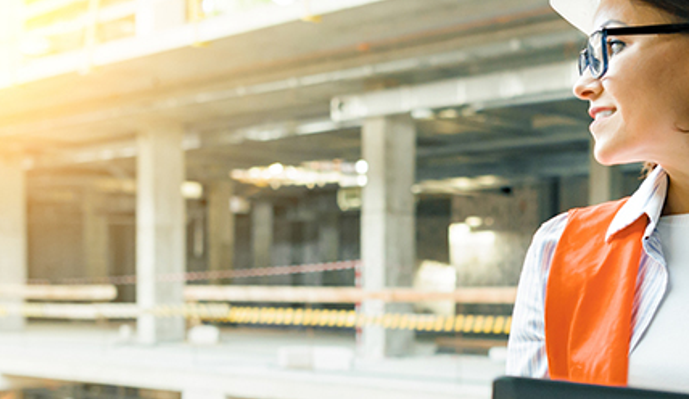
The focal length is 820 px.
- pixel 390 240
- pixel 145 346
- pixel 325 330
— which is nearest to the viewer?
pixel 390 240

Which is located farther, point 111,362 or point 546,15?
point 111,362

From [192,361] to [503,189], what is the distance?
11856mm

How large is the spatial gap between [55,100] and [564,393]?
16.1m

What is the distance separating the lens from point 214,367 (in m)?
11.2

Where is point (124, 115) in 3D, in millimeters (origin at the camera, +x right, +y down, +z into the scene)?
(-3905, -1491, 15576)

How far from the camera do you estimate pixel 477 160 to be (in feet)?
61.1

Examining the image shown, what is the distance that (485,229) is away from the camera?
22.2 meters

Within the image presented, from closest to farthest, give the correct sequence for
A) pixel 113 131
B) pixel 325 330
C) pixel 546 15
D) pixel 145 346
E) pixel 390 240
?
1. pixel 546 15
2. pixel 390 240
3. pixel 145 346
4. pixel 113 131
5. pixel 325 330

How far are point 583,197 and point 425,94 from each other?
33.6ft

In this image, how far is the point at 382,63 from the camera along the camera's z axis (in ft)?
37.3

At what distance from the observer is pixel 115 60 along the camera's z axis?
40.6 feet

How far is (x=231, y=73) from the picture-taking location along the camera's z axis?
13.3 m

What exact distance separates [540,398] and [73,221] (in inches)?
1198

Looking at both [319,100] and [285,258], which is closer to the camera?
[319,100]

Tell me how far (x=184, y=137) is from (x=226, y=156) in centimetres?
269

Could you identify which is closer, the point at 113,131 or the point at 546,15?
the point at 546,15

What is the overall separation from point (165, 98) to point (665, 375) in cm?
1406

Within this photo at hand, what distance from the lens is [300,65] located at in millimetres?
12429

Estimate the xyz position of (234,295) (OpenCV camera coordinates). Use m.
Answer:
(-1.55, 1.38, 11.97)

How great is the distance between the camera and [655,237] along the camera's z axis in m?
1.29

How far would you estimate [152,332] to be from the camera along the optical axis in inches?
613

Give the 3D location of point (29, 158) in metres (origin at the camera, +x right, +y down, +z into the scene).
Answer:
(-7.45, -0.93, 20.87)
